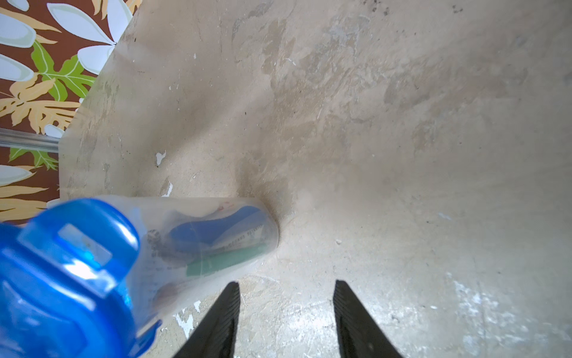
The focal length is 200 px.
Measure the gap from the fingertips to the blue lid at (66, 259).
97 millimetres, roughly.
